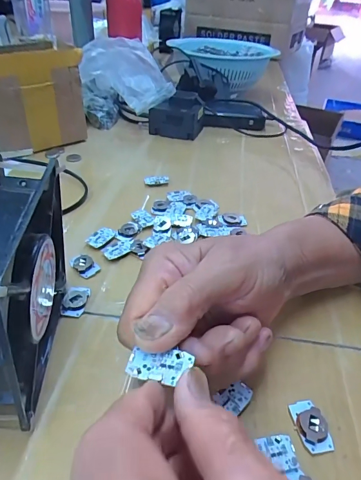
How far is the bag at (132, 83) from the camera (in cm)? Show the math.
Edge pixels: (81, 86), (174, 86)
Real size ≈ 15.0 cm
Size in pixels = 174 − 81 = 93 px
Focal length ≈ 360 px
Distance from the camera = focal length × real size / size in pixels = 360 × 15.0 / 93 = 58.1 cm
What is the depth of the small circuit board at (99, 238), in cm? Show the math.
Edge pixels: (90, 246), (112, 229)
Real size ≈ 2.7 cm
Size in pixels = √((112 − 90)² + (246 − 229)²) = 28 px
Distance from the camera = focal length × real size / size in pixels = 360 × 2.7 / 28 = 34.7 cm
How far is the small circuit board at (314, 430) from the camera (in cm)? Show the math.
Edge pixels: (300, 400), (323, 453)
Real size ≈ 3.5 cm
Size in pixels = √((323 − 300)² + (453 − 400)²) = 58 px
Distance from the camera = focal length × real size / size in pixels = 360 × 3.5 / 58 = 21.7 cm
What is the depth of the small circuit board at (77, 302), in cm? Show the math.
Edge pixels: (75, 287), (75, 317)
Real size ≈ 2.4 cm
Size in pixels = 317 − 287 = 30 px
Distance from the camera = focal length × real size / size in pixels = 360 × 2.4 / 30 = 28.8 cm
